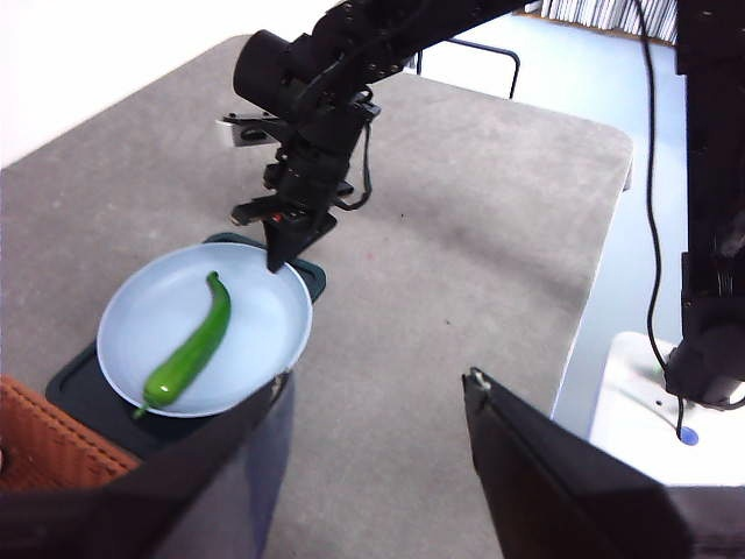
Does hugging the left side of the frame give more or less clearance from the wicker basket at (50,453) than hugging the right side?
Less

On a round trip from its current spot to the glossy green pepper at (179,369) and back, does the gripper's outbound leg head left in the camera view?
Yes

